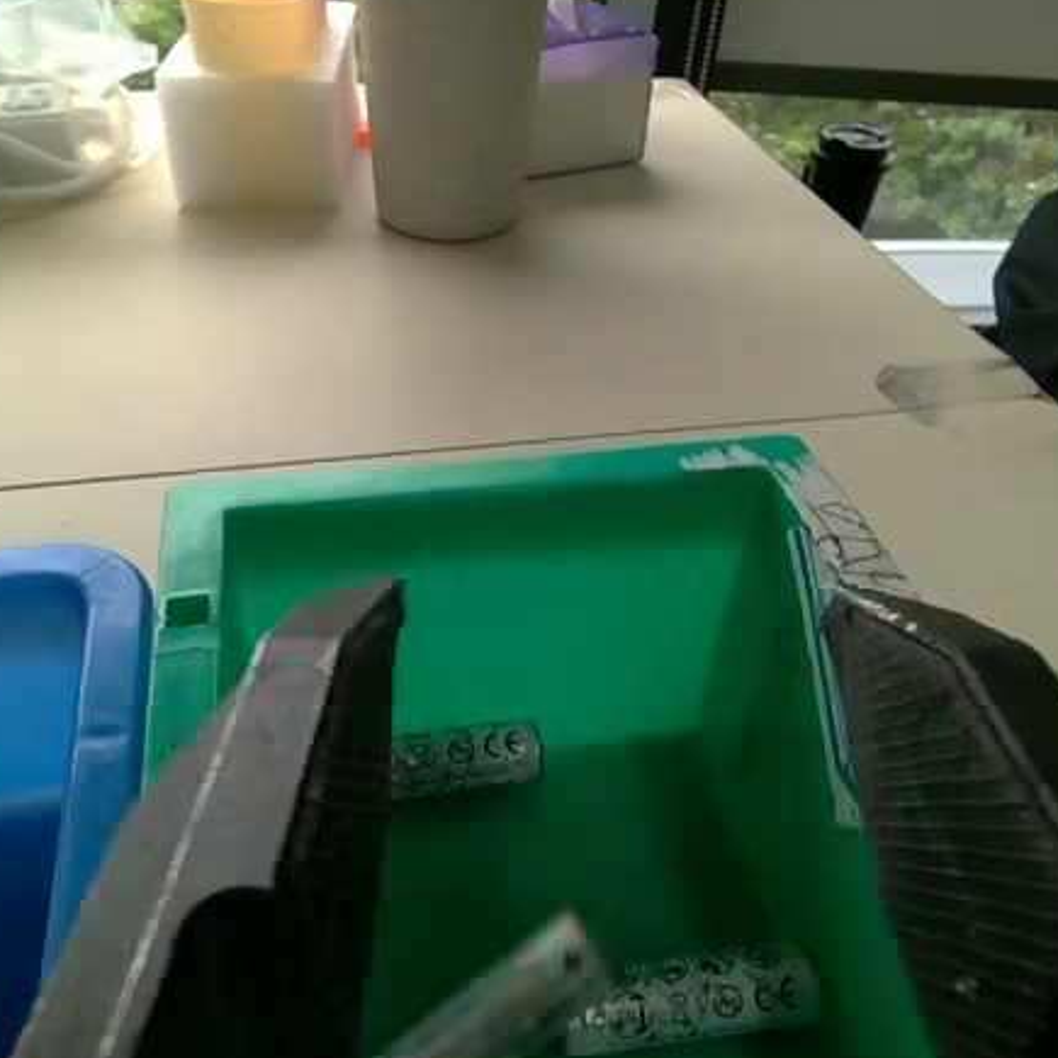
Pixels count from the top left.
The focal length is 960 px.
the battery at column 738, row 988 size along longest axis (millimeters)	42
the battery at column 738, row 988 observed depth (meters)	0.172
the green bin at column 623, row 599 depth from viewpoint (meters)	0.199
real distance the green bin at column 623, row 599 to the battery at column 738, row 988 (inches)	3.0
